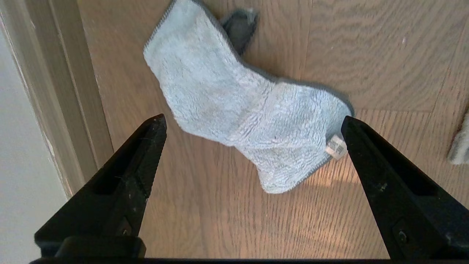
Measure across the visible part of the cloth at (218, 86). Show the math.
True size ≈ 22.5 cm
Edges: (148, 40), (328, 160)
Size in the image = √((328 - 148)² + (160 - 40)²) = 216 px
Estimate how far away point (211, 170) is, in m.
0.310
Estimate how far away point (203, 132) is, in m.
0.246
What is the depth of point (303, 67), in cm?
23.5
